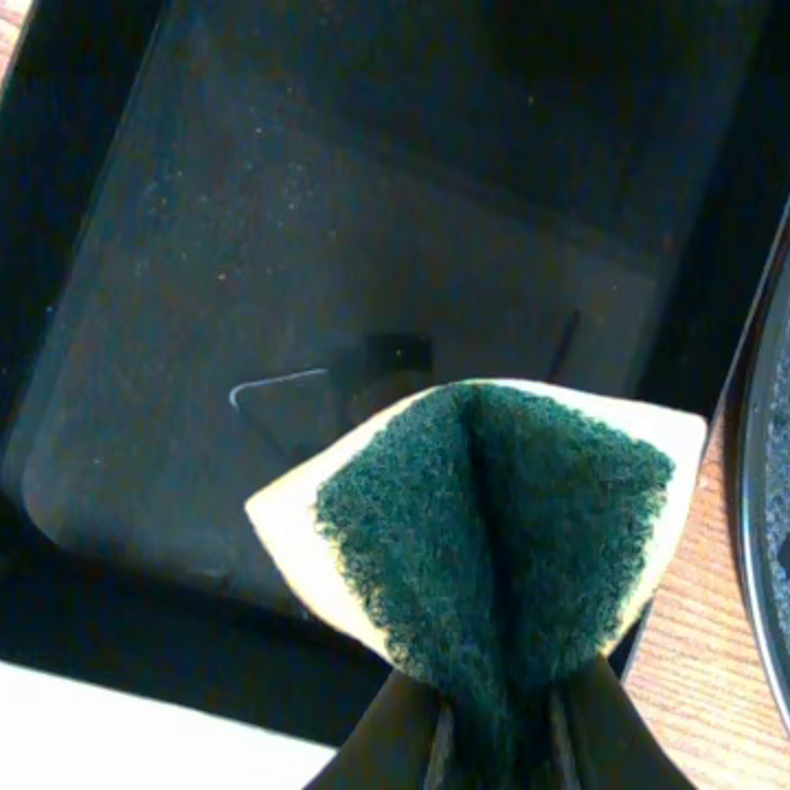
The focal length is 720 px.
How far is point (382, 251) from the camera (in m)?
0.212
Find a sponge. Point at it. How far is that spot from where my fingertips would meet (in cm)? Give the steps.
Where the fingertips would meet: pixel (492, 649), depth: about 9.5 cm
Sponge: pixel (472, 534), depth: about 8.6 cm
Forward = object depth - fingertip depth = 8.6 - 9.5 = -0.9 cm
Right of the fingertips: about -0.2 cm
Down from the fingertips: about -1.7 cm
Straight-line distance = sqrt(forward^2 + right^2 + down^2) = sqrt((-0.9)^2 + (-0.2)^2 + (-1.7)^2) = 1.9 cm
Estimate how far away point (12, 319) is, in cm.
18.5
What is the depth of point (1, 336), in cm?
18.3
